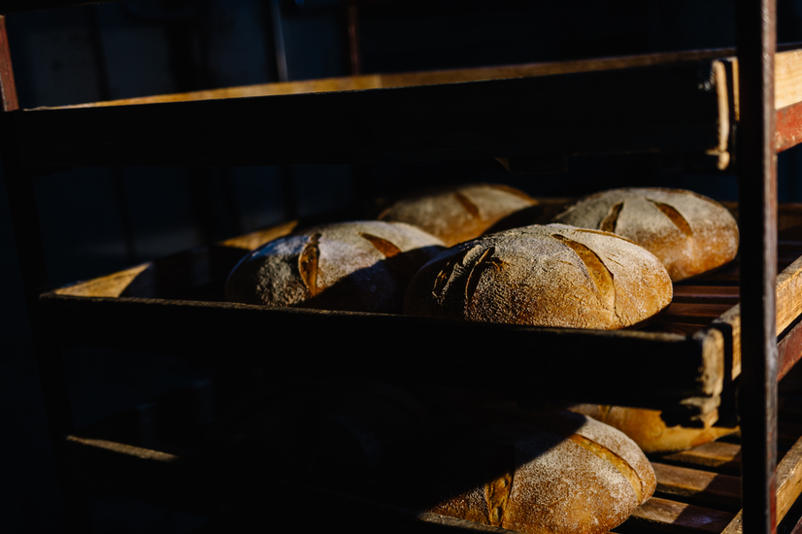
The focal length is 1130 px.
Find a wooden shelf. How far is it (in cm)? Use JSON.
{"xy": [474, 111], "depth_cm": 99.4}
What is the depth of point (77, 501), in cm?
138.1
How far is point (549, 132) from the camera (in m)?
0.96
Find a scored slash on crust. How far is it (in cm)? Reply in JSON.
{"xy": [594, 271], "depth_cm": 116.8}
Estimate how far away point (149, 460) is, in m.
1.29
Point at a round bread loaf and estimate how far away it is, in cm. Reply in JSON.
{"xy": [542, 281], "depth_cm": 113.0}
